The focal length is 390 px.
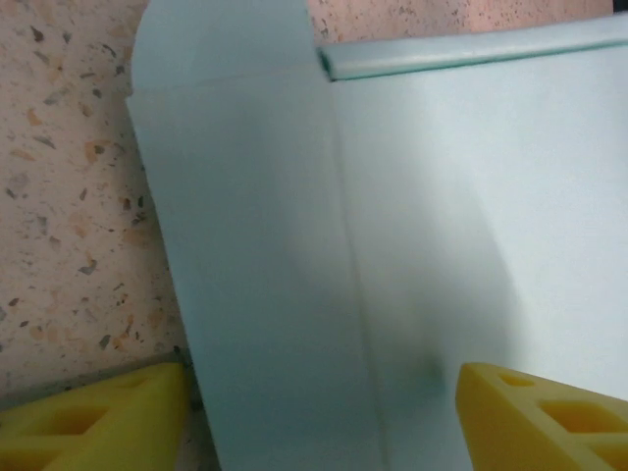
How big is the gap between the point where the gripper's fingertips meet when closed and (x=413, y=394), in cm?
2.5

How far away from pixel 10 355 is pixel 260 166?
0.062 meters

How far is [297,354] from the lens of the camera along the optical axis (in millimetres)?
88

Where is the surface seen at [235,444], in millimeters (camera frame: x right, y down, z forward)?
(-18, 46, 86)

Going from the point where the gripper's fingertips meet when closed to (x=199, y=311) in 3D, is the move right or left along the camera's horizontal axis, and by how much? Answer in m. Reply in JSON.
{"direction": "left", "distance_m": 0.026}

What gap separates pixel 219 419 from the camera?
0.085 m

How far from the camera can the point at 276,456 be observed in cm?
8.9

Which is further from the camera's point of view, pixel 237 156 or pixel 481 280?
pixel 481 280

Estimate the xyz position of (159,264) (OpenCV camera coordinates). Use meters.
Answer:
(-0.038, 0.006, 0.093)

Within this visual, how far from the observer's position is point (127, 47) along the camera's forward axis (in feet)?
0.279

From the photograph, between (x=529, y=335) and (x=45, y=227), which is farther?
(x=529, y=335)

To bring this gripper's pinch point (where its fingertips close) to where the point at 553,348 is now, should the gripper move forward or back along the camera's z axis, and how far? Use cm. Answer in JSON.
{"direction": "forward", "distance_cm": 1.7}

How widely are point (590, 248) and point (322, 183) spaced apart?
8.4 centimetres

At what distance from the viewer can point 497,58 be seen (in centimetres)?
9.5

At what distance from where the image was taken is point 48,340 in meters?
0.078

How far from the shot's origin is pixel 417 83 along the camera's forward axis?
3.53 inches

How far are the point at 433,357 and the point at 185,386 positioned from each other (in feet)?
0.205

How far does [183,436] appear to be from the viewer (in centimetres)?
9.7

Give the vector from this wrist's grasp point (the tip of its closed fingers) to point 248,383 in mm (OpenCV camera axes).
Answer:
(-16, -3, -8)

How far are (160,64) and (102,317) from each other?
0.185ft

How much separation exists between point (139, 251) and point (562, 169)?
0.372 feet

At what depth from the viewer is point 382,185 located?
90 millimetres

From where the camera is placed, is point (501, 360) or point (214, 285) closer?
point (214, 285)

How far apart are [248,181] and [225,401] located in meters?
0.049

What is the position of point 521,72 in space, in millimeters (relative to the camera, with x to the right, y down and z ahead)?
(53, -43, 99)
